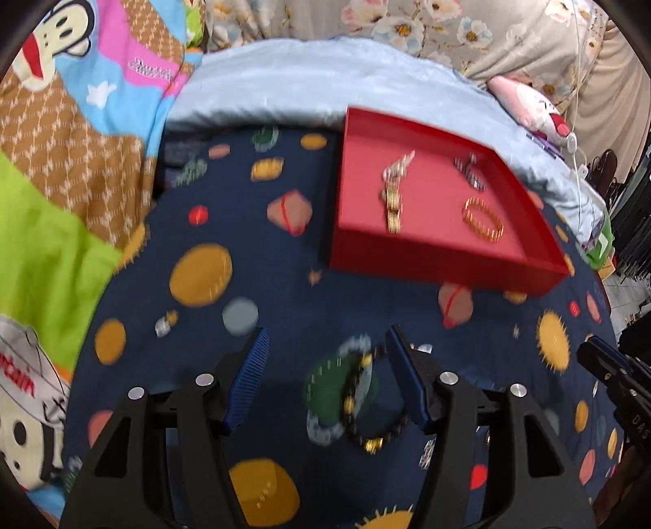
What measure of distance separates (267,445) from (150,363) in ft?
0.308

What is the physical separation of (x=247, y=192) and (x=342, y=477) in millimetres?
249

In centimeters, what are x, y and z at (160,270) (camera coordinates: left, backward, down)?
(13.4, -17.1, 0.5)

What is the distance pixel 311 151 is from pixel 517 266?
0.260 metres

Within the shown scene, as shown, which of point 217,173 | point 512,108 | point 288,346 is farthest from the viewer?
point 512,108

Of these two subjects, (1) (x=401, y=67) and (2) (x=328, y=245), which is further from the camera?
(1) (x=401, y=67)

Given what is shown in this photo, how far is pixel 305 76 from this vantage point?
398 millimetres

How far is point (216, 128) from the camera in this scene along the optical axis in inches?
12.02

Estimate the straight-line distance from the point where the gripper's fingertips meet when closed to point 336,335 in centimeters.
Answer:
3.3

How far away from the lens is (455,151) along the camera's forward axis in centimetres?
31.5

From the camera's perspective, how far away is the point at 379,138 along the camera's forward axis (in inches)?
12.59

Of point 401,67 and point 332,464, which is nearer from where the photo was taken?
point 332,464

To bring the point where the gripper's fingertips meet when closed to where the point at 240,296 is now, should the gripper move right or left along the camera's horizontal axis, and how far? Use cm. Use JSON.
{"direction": "left", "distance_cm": 6.0}

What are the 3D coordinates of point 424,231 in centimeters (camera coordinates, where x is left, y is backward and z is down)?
(-9.4, -22.6, -3.2)

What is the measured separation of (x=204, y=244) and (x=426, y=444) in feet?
0.731

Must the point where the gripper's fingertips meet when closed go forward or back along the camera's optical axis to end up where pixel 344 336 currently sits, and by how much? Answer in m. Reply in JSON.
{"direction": "forward", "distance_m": 0.030}

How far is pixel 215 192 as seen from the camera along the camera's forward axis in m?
0.231

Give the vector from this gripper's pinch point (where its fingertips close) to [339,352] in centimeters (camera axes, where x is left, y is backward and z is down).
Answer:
(-0.9, -2.3, 2.2)

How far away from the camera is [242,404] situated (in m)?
0.075

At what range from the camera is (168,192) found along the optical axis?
0.746ft

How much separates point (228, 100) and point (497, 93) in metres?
1.103

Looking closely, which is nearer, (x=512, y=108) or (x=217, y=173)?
(x=217, y=173)

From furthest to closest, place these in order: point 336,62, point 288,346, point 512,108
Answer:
point 512,108
point 336,62
point 288,346

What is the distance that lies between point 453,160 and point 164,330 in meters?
0.413

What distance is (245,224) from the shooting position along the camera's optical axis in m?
0.209

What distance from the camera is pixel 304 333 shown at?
0.159 meters

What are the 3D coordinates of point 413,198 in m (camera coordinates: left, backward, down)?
(-0.095, -0.255, -0.071)
